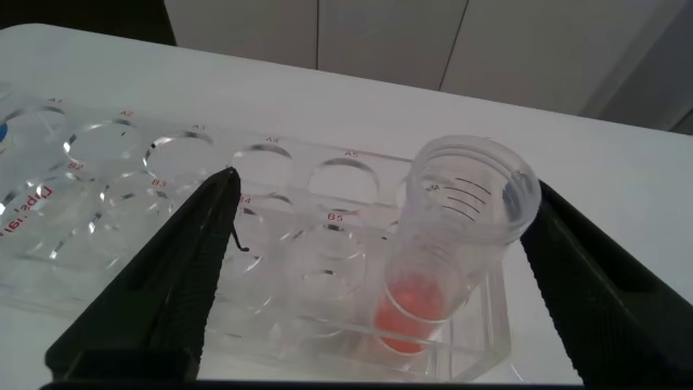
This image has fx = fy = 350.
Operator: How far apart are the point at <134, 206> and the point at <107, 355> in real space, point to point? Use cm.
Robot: 9.8
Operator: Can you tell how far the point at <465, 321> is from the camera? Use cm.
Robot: 17.9
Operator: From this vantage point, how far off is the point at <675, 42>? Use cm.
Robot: 77.9
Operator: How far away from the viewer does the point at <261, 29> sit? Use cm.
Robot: 100.5
